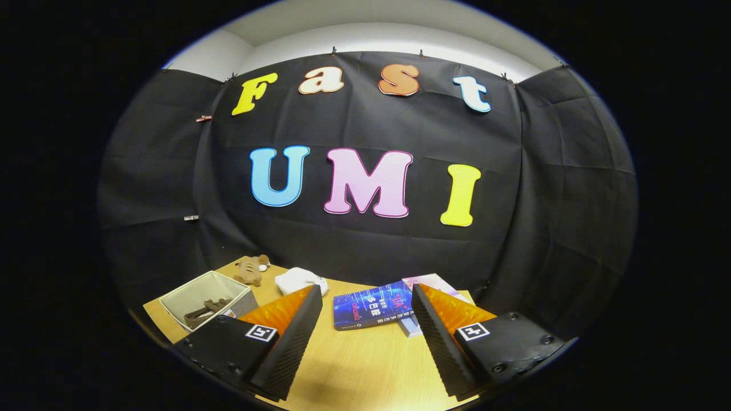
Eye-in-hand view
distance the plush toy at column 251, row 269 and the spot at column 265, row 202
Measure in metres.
Just about 0.387 metres.
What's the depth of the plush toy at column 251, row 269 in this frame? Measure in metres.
Depth: 0.674 metres.
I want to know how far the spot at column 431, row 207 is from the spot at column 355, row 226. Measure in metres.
My estimate is 0.345 metres.
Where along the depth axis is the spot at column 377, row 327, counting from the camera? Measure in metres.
0.488 metres or so.
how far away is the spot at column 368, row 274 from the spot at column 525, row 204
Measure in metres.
Roughly 0.892 metres in a straight line.
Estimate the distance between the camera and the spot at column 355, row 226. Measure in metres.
About 0.822 metres.
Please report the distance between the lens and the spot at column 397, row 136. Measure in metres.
That's 0.731 metres.
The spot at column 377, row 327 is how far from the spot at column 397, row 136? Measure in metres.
0.831 metres or so.
